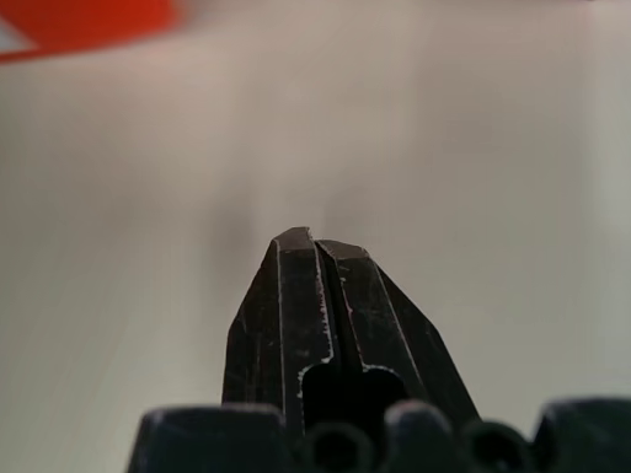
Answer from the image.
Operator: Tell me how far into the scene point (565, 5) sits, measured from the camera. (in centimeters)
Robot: Roughly 14.5 cm.
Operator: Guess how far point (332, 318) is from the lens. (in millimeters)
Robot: 71 mm, roughly.
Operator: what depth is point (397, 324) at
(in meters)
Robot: Close to 0.070 m.
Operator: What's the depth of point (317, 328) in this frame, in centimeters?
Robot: Close to 6.7 cm.
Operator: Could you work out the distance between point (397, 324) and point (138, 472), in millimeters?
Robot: About 38 mm apart.
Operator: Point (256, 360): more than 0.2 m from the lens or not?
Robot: no
